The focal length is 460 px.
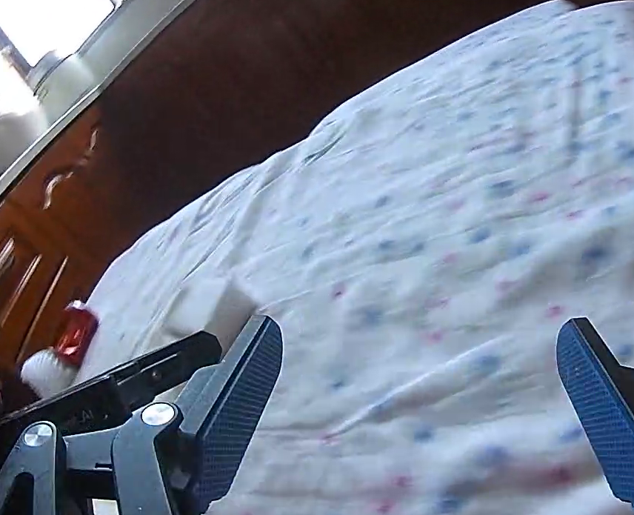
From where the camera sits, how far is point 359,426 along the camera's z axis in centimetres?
20.8

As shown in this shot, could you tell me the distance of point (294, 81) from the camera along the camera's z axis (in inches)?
58.82

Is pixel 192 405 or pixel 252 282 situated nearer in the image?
pixel 192 405

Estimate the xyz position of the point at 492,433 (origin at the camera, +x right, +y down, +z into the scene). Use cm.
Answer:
(6.4, 7.0, 15.8)

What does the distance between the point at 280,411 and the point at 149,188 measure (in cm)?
143.5

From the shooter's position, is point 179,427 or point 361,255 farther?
point 361,255

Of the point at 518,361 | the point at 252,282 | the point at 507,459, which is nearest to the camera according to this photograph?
the point at 507,459

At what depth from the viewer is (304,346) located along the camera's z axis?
0.900 ft

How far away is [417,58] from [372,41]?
0.562 ft

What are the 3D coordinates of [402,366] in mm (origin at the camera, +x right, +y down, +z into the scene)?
(39, 53, 212)

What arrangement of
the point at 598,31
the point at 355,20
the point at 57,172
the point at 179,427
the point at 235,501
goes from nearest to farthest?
1. the point at 179,427
2. the point at 235,501
3. the point at 598,31
4. the point at 57,172
5. the point at 355,20

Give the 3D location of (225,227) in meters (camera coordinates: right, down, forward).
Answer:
(-0.098, -0.030, 0.482)

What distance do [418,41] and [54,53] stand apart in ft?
4.796

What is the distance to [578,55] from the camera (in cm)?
25.6

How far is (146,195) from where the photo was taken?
1493mm

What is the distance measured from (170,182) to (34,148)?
64.5 cm

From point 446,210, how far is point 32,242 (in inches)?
41.84

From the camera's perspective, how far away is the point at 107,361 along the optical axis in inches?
19.51

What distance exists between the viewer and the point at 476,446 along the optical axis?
0.523 feet

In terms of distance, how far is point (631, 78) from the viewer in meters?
0.206

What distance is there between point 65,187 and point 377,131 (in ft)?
3.596

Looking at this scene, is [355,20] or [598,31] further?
[355,20]

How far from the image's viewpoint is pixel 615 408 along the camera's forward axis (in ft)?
0.232
